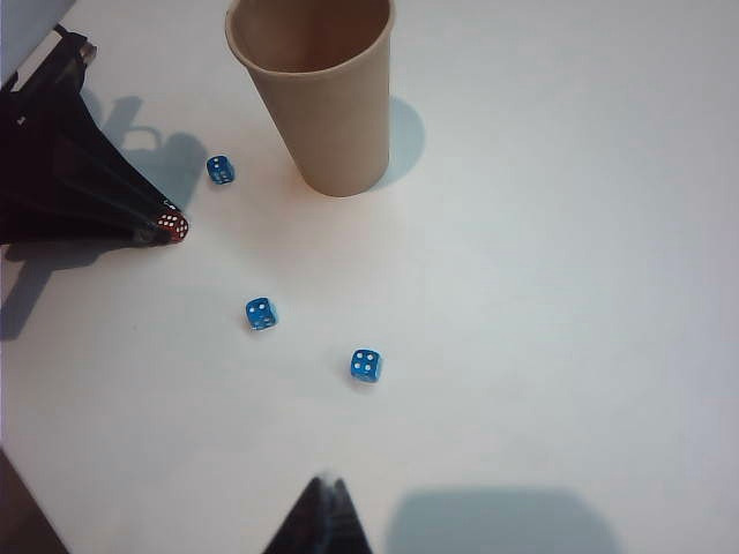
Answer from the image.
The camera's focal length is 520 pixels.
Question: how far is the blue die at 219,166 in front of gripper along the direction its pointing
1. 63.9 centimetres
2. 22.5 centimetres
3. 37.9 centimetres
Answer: 2.

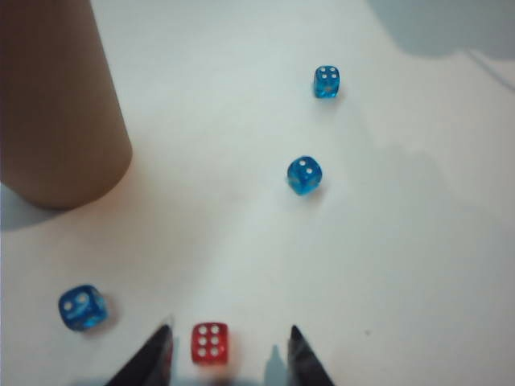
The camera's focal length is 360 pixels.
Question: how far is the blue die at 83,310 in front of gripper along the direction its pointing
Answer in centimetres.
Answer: 2.4 centimetres

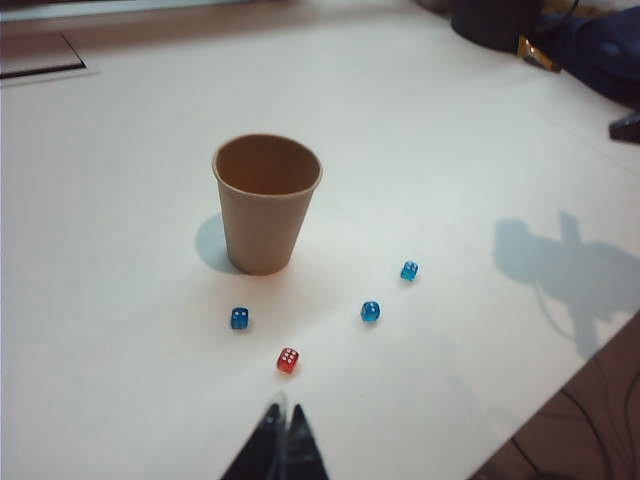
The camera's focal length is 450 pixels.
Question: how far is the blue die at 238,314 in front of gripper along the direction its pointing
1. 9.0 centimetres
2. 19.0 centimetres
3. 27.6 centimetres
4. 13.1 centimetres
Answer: 2.

